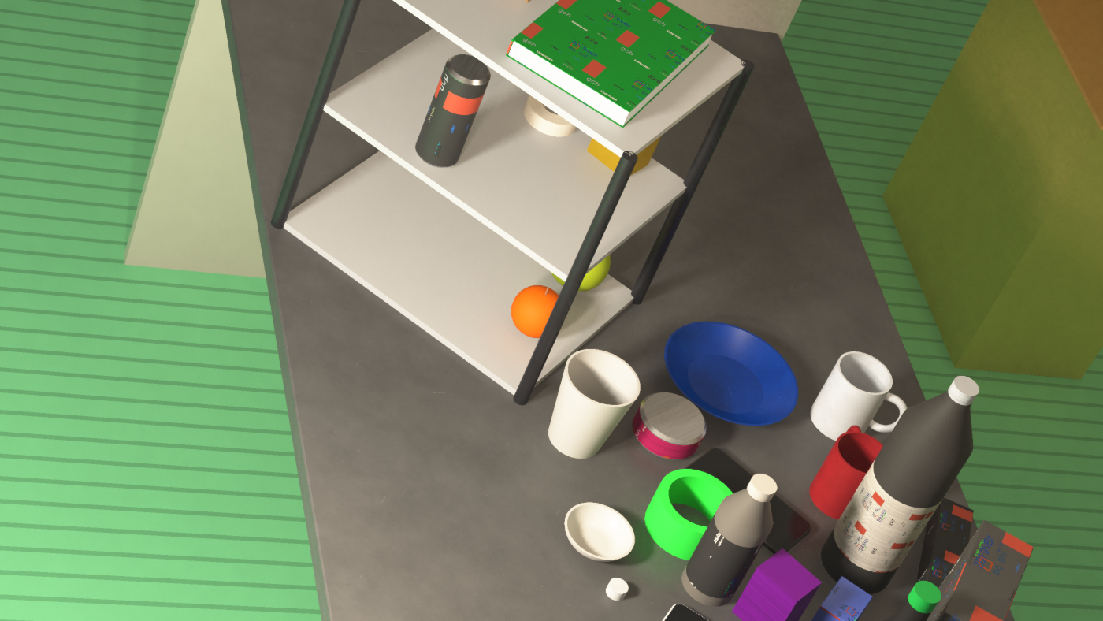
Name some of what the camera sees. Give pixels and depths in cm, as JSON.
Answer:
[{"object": "cup", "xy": [591, 401], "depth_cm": 279.8}, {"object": "bowl", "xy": [599, 532], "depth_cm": 279.7}]

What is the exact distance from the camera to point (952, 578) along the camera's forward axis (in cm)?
270.1

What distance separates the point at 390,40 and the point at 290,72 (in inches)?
7.11

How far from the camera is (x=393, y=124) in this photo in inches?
113.72

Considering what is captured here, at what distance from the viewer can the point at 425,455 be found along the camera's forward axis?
280.1cm

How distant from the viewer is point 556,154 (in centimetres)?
294.7

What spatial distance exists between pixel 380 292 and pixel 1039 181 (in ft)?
4.805

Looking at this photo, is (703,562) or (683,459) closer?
(703,562)

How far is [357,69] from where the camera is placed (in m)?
3.275

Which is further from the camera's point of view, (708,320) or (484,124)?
(708,320)

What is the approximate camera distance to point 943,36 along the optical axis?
4.982 meters

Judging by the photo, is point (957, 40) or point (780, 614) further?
point (957, 40)

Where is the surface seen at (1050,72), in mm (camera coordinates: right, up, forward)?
(815, 388, 4011)

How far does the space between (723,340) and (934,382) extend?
116.4 centimetres

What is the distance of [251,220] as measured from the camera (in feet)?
12.243

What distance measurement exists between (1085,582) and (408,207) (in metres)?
1.446

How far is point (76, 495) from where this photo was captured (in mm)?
3390

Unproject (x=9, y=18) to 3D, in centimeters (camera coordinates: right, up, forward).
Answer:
(-90.0, 48.4, 407.6)
